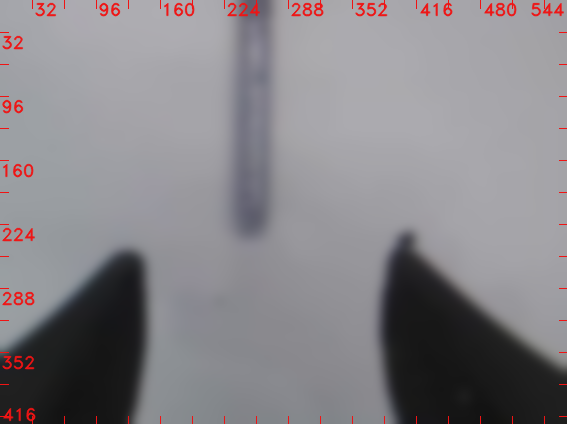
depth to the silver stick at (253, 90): 263 mm
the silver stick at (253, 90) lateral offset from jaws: left by 4 mm
